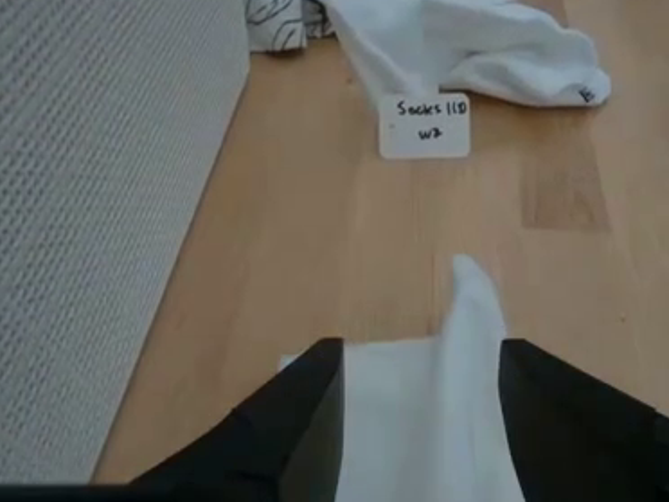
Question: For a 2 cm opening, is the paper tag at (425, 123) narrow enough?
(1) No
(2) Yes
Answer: (1) No

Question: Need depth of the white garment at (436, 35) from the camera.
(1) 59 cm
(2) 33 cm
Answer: (2) 33 cm

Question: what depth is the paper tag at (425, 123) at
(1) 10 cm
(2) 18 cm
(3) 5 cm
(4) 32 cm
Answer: (4) 32 cm

